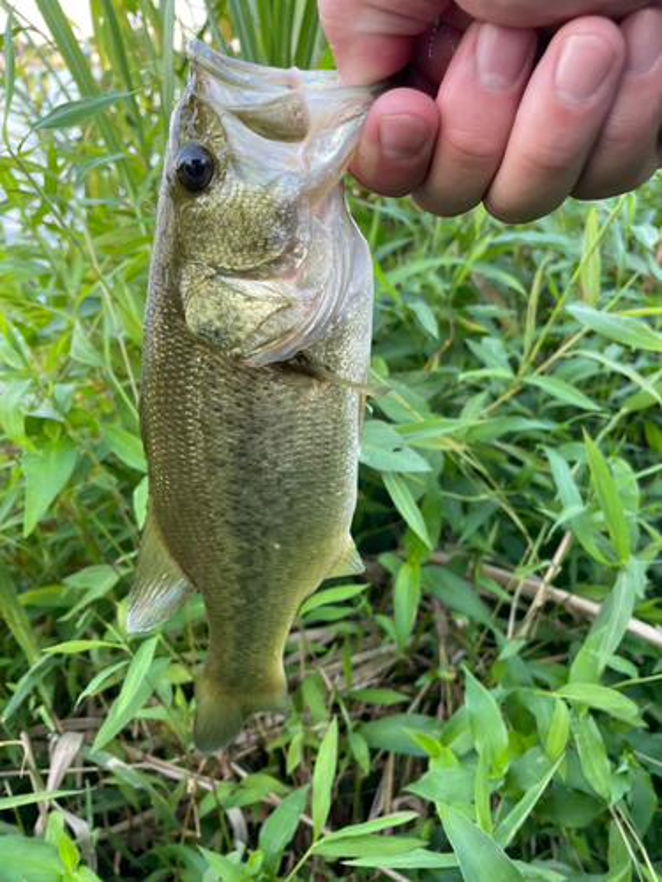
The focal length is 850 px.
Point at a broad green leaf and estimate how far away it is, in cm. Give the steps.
Location: (608, 500)
Edges: (585, 433), (627, 558)
Size in the image = sqrt((627 - 585)^2 + (558 - 433)^2) = 132 px
Actual size ≈ 4.2 cm
Distance from the camera = focal length * actual size / size in the image = 850 * 4.2 / 132 = 27.0 cm
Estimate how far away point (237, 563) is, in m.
0.266
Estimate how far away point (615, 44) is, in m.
0.209
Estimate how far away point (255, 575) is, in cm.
26.7
